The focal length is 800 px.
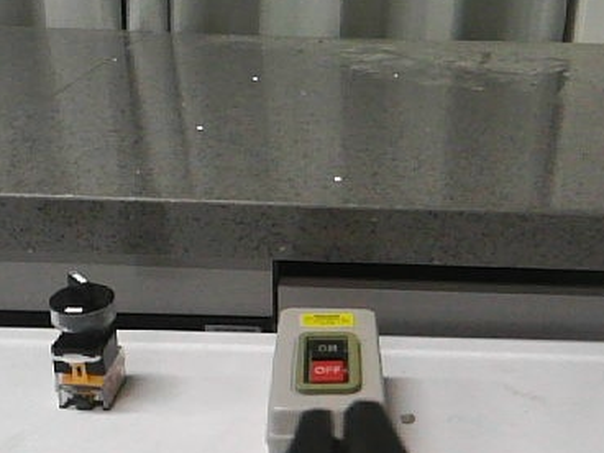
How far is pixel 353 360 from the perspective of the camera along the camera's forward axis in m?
0.41

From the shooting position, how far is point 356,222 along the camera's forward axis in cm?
49.0

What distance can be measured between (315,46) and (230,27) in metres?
0.20

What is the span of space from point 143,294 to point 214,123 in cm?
18.9

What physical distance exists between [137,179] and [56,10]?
696 mm

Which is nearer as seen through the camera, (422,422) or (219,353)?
(422,422)

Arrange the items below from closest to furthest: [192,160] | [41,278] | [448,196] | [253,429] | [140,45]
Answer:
[253,429]
[448,196]
[41,278]
[192,160]
[140,45]

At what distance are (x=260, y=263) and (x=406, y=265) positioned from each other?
95mm

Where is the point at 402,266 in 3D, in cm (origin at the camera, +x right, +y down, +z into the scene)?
(6.5, 2.6, 51.5)

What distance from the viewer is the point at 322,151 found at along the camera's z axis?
0.59 meters

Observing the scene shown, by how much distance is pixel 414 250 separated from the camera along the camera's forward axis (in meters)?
0.49

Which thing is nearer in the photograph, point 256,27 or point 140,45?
point 140,45

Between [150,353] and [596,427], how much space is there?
27.3 centimetres

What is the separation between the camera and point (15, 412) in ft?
1.51

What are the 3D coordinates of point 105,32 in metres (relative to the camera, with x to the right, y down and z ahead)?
(-0.263, -0.261, 1.111)

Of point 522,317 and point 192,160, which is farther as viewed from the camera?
point 192,160

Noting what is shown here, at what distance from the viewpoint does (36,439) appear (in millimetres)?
437

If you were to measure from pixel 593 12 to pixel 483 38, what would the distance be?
15.4 centimetres

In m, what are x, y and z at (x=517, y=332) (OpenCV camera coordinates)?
(0.142, 0.070, 0.520)

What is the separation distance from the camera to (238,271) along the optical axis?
0.52 m

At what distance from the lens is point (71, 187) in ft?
1.70

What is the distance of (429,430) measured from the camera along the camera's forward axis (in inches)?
17.04

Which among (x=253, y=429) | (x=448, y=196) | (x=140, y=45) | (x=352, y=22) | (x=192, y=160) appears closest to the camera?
(x=253, y=429)
